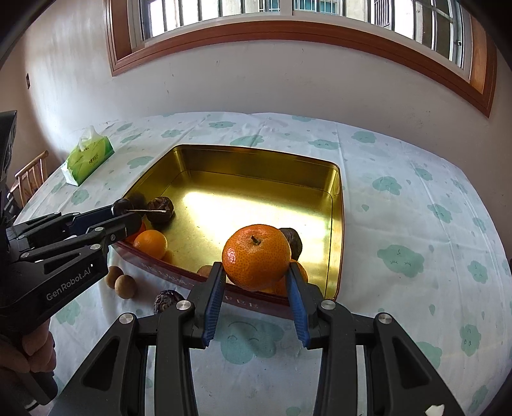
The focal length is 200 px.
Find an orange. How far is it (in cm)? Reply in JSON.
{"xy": [256, 254], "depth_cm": 10.3}
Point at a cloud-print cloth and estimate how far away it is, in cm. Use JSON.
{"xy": [416, 257], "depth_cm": 18.1}
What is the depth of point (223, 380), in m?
0.118
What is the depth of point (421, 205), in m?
0.239
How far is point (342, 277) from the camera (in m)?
0.177
